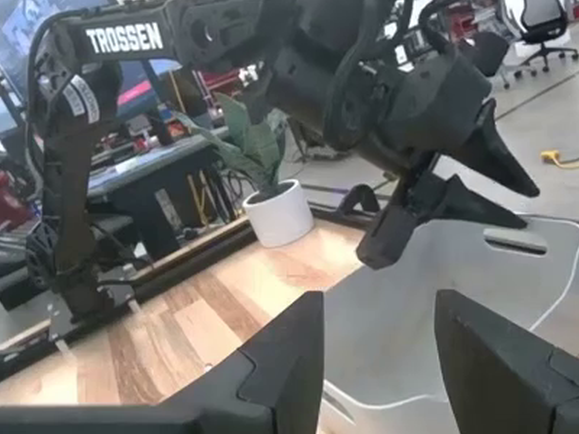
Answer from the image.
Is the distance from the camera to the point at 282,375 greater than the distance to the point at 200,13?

no

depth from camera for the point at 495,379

7.1 centimetres

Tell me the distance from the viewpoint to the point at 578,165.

255.8 centimetres

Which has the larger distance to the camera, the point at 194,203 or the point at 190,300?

the point at 194,203

